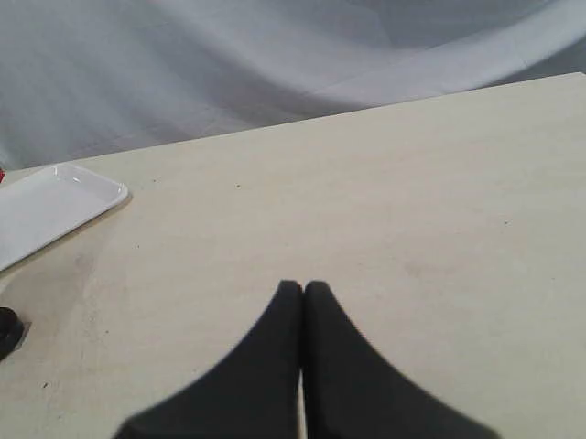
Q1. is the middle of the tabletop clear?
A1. Yes, nothing is sitting on the middle of the table.

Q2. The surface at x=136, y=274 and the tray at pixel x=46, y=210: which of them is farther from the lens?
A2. the tray at pixel x=46, y=210

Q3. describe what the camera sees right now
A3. A mostly bare pale wood-look table with a white tray at the left edge, a bit of something red by it, a dark object at lower left, a greyish-white backdrop behind, and the dark gripper at the bottom.

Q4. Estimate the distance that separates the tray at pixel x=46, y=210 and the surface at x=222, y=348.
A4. 36.7 cm

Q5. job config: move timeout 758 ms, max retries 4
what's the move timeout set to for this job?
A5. 758 ms

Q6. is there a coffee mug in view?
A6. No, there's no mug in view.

